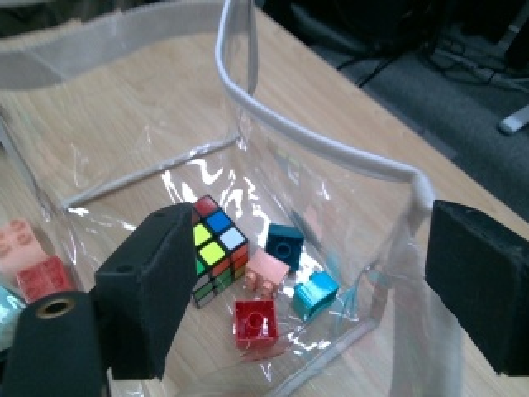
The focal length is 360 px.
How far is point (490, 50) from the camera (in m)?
1.894
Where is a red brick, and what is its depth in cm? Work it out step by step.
Pixel: (257, 323)
Opposite edges: (256, 300), (256, 348)
Size in pixels = 348 - 300 = 48 px
Actual size ≈ 3.6 cm
Distance = focal length * actual size / size in pixels = 360 * 3.6 / 48 = 27.0 cm
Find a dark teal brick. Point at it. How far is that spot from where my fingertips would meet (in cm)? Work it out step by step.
Where the fingertips would meet: pixel (309, 219), depth ≈ 11.2 cm
Dark teal brick: pixel (286, 243), depth ≈ 31.1 cm
Ahead = object depth - fingertip depth = 31.1 - 11.2 = 19.9 cm
Right of the fingertips ≈ -0.3 cm
Down from the fingertips ≈ 3.2 cm
Straight-line distance = sqrt(ahead^2 + right^2 + down^2) = sqrt(19.9^2 + (-0.3)^2 + 3.2^2) = 20.2 cm
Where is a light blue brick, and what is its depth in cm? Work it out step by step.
Pixel: (314, 293)
Opposite edges: (295, 309), (332, 278)
Size in pixels = sqrt((332 - 295)^2 + (309 - 278)^2) = 48 px
Actual size ≈ 3.9 cm
Distance = focal length * actual size / size in pixels = 360 * 3.9 / 48 = 29.2 cm
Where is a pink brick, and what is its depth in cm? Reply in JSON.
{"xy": [266, 270], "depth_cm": 29.0}
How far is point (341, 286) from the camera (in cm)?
32.2
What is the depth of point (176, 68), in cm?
47.3
